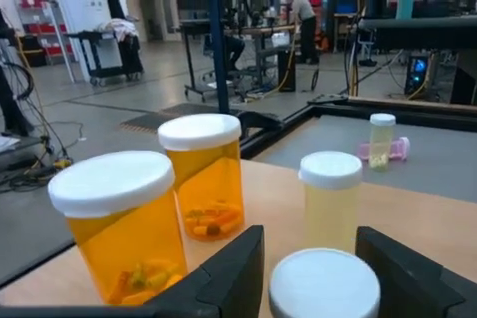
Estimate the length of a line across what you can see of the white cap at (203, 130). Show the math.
Actual size ≈ 4.4 cm
Edge pixels: (159, 137), (240, 125)
Apparent size = √((240 − 159)² + (137 − 125)²) = 82 px
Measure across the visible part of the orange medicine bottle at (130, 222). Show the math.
Actual size ≈ 4.1 cm
Edge pixels: (79, 249), (174, 199)
Apparent size = √((174 − 79)² + (249 − 199)²) = 107 px
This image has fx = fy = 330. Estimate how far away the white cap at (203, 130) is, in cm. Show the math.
Distance from the camera = focal length × actual size / apparent size = 330 × 4.4 / 82 = 17.7 cm
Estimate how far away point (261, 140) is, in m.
0.45
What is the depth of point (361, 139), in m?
0.46
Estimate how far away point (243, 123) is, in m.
0.49
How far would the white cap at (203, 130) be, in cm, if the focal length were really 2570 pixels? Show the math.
Distance from the camera = focal length × actual size / apparent size = 2570 × 4.4 / 82 = 137.9 cm
